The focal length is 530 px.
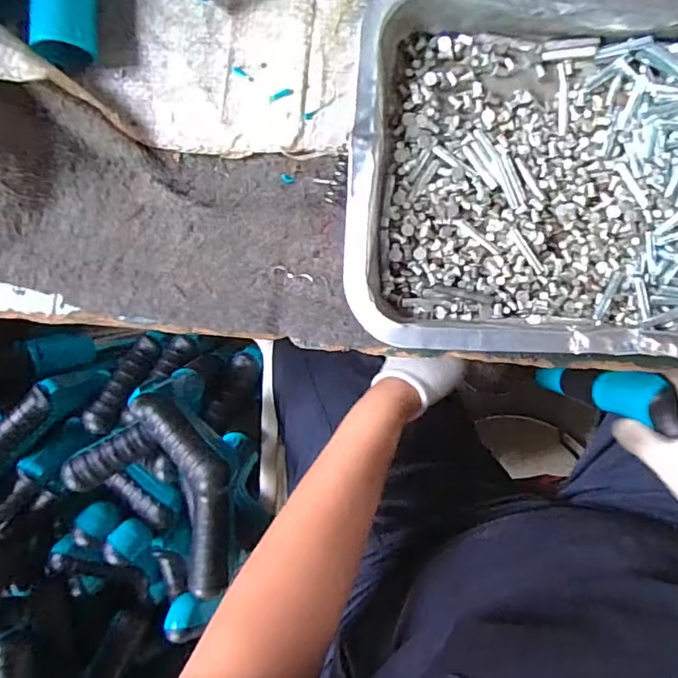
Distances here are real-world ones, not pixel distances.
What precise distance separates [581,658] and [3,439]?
0.552 metres

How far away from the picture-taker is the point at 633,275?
9.94 inches

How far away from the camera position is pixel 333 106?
0.298 meters

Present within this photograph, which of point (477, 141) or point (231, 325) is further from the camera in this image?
point (231, 325)

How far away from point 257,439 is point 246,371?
0.243 ft

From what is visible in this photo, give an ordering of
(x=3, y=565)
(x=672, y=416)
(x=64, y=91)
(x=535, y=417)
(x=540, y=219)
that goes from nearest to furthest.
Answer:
(x=540, y=219) → (x=64, y=91) → (x=672, y=416) → (x=3, y=565) → (x=535, y=417)

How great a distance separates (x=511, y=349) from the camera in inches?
10.05

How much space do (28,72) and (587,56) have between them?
0.288m

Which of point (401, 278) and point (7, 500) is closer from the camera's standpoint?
point (401, 278)

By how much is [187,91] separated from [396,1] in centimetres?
13.1

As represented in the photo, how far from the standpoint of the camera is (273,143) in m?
0.301

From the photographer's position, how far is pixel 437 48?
0.271 meters

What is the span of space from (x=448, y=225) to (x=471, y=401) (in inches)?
25.00

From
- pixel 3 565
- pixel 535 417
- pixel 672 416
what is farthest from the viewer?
pixel 535 417

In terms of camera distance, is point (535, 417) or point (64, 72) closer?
point (64, 72)

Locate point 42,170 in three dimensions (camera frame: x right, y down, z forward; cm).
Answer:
(-15.7, -9.4, 32.3)

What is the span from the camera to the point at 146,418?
1.619 ft

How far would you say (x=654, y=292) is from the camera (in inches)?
9.88

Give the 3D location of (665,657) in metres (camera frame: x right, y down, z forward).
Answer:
(0.141, 0.137, 0.215)

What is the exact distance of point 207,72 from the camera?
31.4 centimetres

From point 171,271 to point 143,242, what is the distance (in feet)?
0.078

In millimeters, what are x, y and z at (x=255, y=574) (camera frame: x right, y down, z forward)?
(-46, 141, 347)

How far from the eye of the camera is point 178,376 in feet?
1.771
